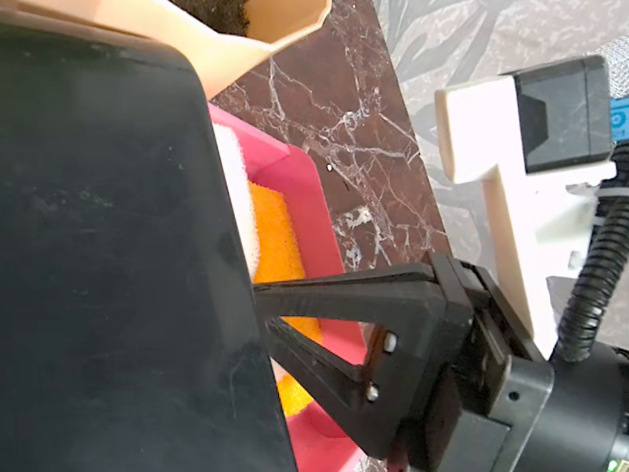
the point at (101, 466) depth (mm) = 116
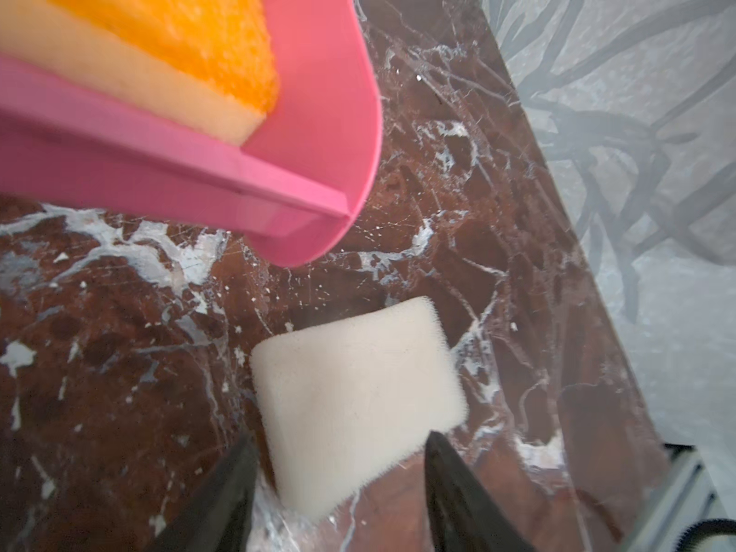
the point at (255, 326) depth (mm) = 157
